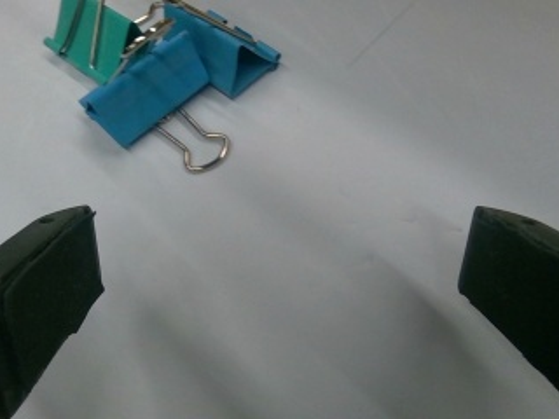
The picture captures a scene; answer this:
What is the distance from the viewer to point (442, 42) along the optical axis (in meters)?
0.16

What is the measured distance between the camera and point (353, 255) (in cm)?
11.7

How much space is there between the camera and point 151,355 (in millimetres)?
100

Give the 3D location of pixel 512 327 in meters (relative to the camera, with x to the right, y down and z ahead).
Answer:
(0.047, 0.024, 0.081)

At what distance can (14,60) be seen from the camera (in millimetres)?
153

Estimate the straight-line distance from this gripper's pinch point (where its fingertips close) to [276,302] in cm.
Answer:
2.1

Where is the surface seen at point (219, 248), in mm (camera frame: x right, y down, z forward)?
(-19, 12, 116)

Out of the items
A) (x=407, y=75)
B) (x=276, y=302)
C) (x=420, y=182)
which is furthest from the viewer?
(x=407, y=75)

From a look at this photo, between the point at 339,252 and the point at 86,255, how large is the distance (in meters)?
0.07

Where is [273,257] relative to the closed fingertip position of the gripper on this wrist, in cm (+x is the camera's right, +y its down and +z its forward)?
(-0.1, 0.8, 0.3)

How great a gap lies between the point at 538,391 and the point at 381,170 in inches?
2.92

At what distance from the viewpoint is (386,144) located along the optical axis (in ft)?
0.45

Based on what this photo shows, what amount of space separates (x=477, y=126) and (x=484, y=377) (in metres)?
0.09

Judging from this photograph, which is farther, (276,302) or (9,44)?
(9,44)

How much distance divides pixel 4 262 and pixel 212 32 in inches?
4.06

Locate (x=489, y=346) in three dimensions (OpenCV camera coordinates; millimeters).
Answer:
(56, 37, 106)

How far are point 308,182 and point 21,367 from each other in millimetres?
94

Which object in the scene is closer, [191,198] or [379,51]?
[191,198]

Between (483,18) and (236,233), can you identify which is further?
(483,18)

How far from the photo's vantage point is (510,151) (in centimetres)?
13.8

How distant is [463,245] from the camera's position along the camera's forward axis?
0.394ft

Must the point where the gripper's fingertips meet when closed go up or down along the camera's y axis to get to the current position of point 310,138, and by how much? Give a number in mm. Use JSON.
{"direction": "up", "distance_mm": 32}

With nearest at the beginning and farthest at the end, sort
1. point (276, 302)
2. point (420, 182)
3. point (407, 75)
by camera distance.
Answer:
point (276, 302) → point (420, 182) → point (407, 75)

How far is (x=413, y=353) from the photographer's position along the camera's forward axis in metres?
0.10

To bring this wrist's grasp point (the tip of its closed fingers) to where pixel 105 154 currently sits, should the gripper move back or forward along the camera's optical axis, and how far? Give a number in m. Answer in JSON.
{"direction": "forward", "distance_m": 0.019}

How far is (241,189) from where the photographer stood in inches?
5.00

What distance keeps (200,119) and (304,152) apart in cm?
4.1
